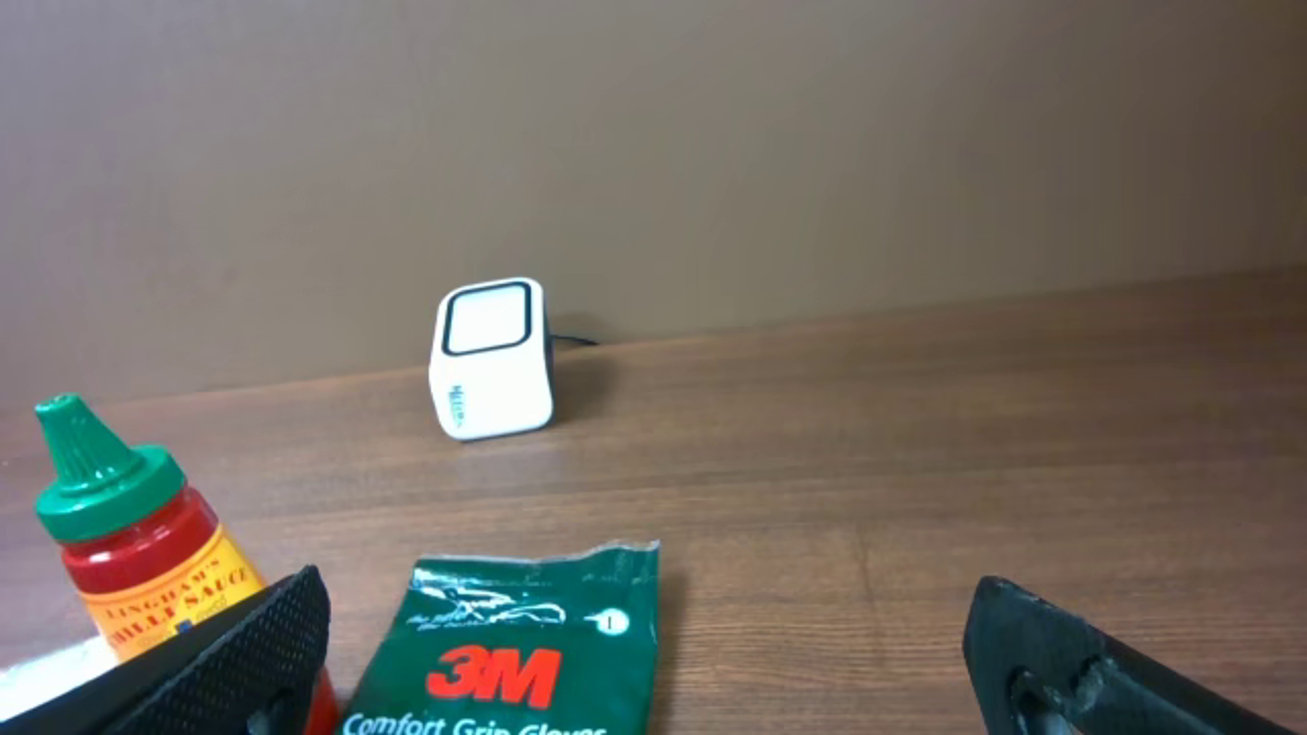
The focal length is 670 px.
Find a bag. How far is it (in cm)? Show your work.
Location: (519, 646)
Opposite edges: (386, 639), (656, 639)
Span in the image = 656 - 386 = 270 px
Real span ≈ 13.2 cm
Depth = focal length × real span / span in the image = 670 × 13.2 / 270 = 32.8 cm
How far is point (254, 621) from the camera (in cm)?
7.7
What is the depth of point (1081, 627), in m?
0.07
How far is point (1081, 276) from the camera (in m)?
0.59
